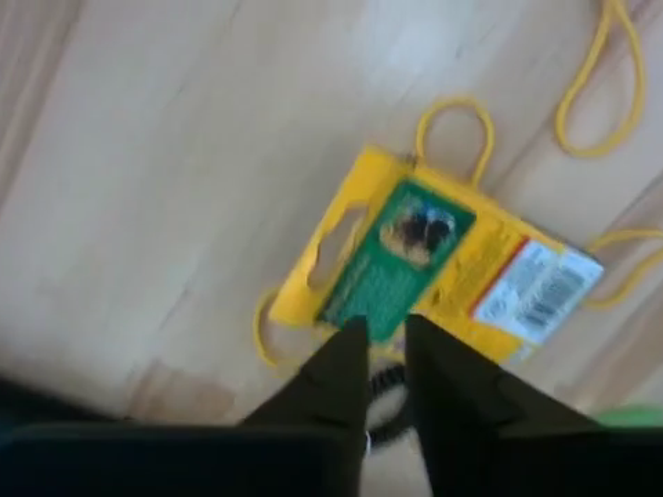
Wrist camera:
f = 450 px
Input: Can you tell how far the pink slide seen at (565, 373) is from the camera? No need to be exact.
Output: I'd need a view that shows the pink slide, and this one doesn't.
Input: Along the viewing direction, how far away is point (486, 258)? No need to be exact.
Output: 0.15 m.
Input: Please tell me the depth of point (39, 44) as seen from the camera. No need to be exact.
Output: 0.13 m.
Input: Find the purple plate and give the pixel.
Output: I can't see the purple plate here.
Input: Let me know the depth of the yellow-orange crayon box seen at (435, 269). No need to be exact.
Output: 0.15 m.
